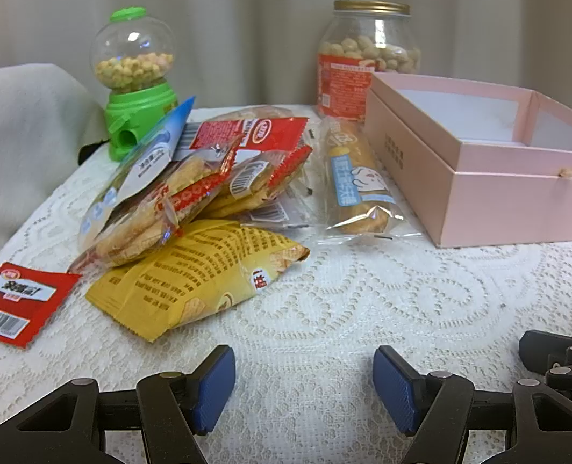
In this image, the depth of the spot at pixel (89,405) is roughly 77 mm.
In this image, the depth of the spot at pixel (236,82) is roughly 512 mm.
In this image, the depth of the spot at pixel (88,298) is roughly 197 mm.
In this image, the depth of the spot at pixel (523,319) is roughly 175 mm.
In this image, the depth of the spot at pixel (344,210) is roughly 220 mm.
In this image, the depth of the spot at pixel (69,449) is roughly 59 mm.
